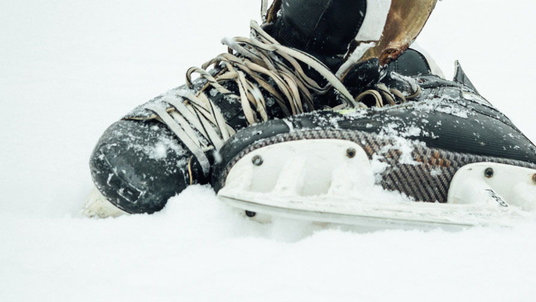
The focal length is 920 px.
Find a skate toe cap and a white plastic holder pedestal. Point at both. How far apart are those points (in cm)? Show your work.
Skate toe cap: at (141, 165), depth ~ 82.2 cm
White plastic holder pedestal: at (358, 200), depth ~ 76.7 cm
Difference in the image plane ~ 19.5 cm
Depth difference = 82.2 - 76.7 = 5.5 cm
Total distance = sqrt(difference in the image plane**2 + depth difference**2) = sqrt(19.5**2 + 5.5**2) = 20.3 cm
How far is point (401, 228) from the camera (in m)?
0.746
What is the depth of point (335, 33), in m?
0.944
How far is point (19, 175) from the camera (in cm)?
97.6
